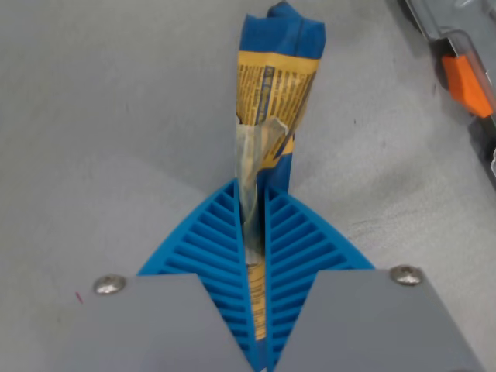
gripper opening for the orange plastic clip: 1.1 centimetres
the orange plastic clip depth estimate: 18.2 centimetres
